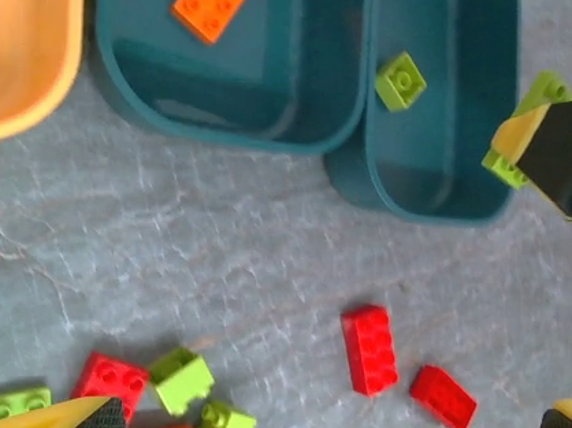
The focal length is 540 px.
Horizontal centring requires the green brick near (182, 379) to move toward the right.
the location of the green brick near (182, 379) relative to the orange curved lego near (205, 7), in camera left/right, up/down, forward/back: 0 inches left, 9 inches down and 1 inch back
